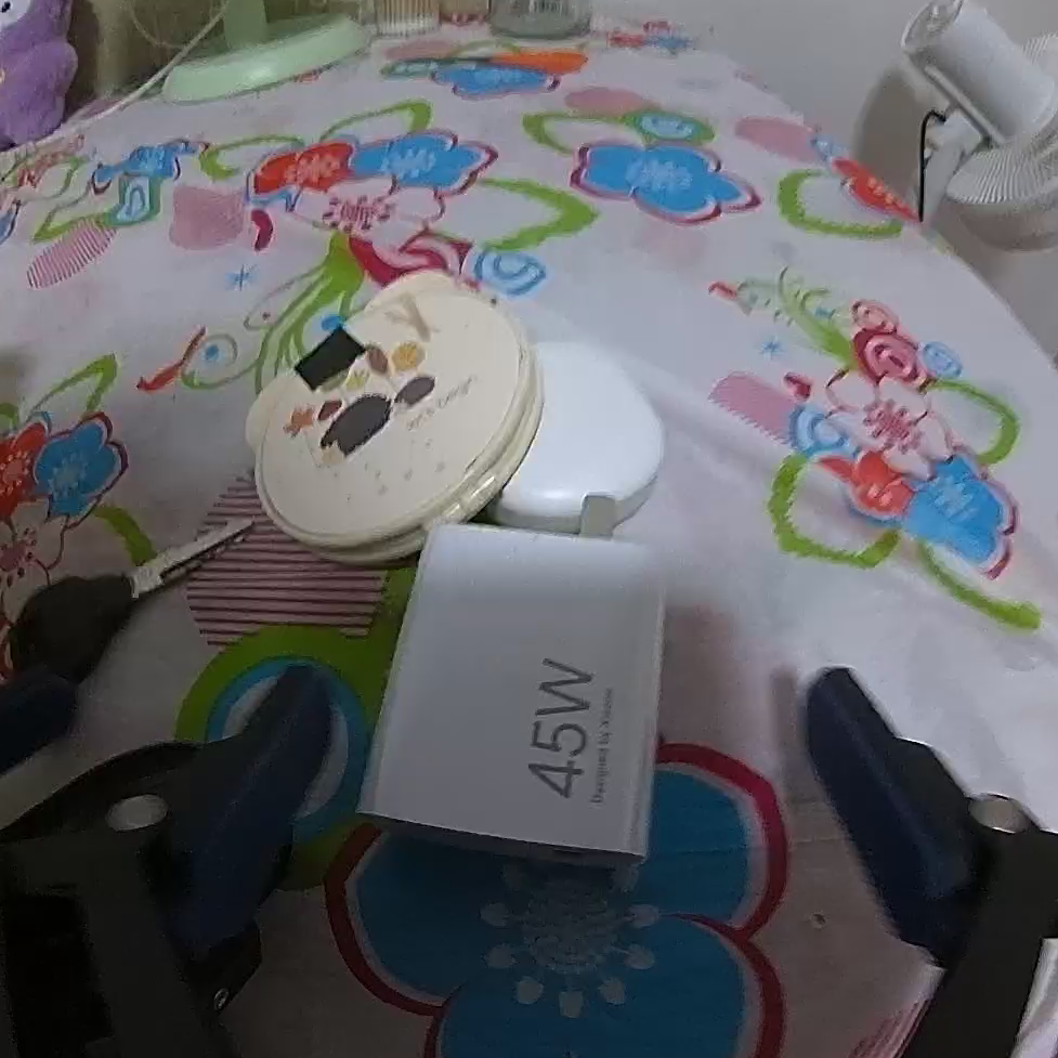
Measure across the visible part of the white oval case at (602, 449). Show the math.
True size ~ 2.8 cm
Opposite edges: (537, 432), (660, 465)
Size in the image = sqrt((660 - 537)**2 + (465 - 432)**2) = 127 px
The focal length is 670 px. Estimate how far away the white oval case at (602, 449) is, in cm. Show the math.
Depth = focal length * true size / size in the image = 670 * 2.8 / 127 = 14.8 cm
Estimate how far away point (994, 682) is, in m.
0.13
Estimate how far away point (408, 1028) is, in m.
0.09
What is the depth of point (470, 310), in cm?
15.5
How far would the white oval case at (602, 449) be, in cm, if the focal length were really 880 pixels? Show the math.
Depth = focal length * true size / size in the image = 880 * 2.8 / 127 = 19.4 cm
